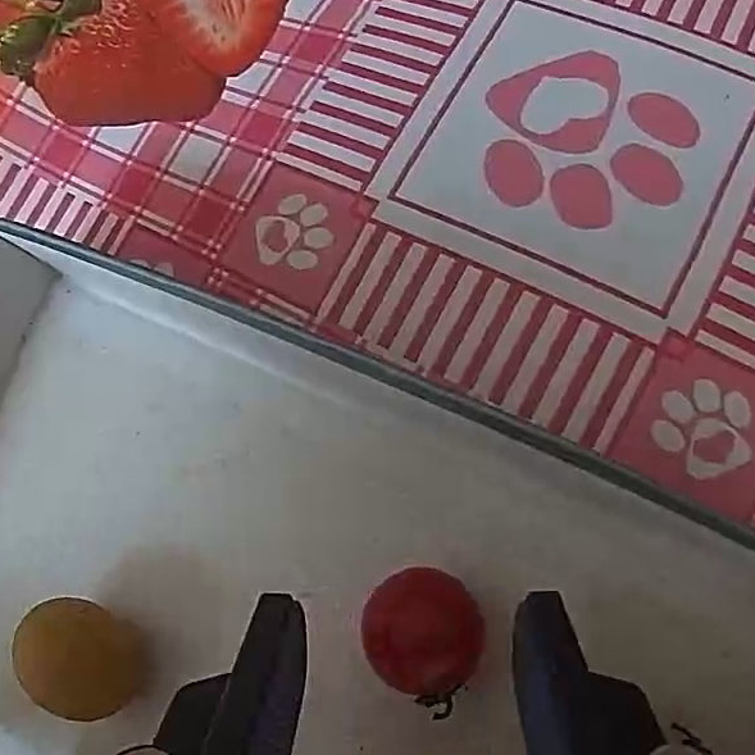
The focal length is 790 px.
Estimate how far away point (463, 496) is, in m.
0.148
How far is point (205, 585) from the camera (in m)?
0.159
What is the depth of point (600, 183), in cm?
15.6
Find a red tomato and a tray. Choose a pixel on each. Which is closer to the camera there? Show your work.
Red tomato: at (421, 630), depth ≈ 12.4 cm
Tray: at (254, 486), depth ≈ 16.1 cm
Compare the depths: 12.4 < 16.1
Closer to the camera: red tomato
